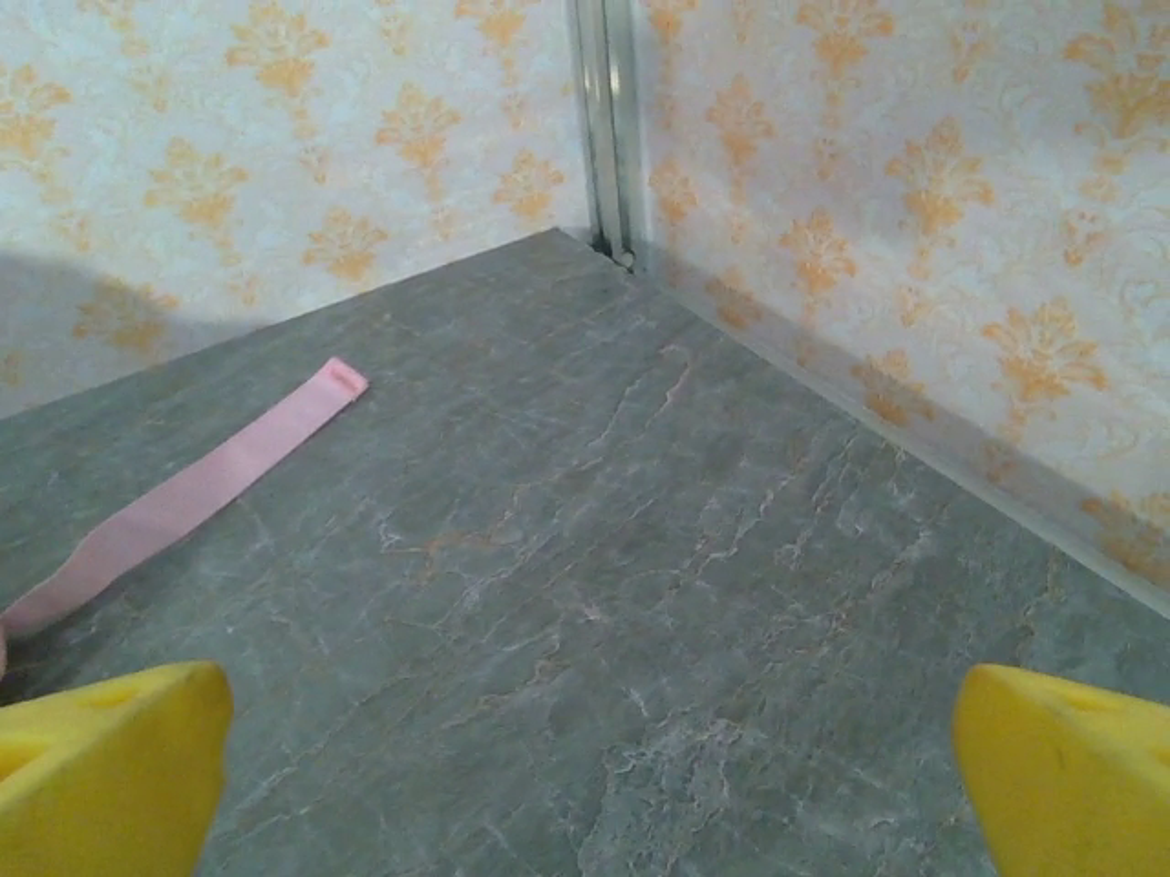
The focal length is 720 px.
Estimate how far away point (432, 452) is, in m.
0.365
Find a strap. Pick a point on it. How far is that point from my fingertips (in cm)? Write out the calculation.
Where the fingertips would meet: pixel (595, 701), depth ~ 9.3 cm
Strap: pixel (183, 505), depth ~ 33.7 cm
Ahead = object depth - fingertip depth = 33.7 - 9.3 = 24.4 cm
Right of the fingertips ~ -19.5 cm
Down from the fingertips ~ -0.1 cm
Total distance = sqrt(ahead**2 + right**2 + down**2) = sqrt(24.4**2 + (-19.5)**2 + (-0.1)**2) = 31.2 cm
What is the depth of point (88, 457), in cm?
39.2
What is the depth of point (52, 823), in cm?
6.4
